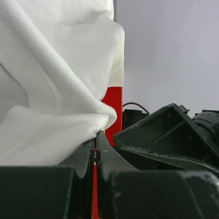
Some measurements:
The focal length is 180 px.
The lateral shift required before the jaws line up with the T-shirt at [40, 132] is 4.2 cm to the left.
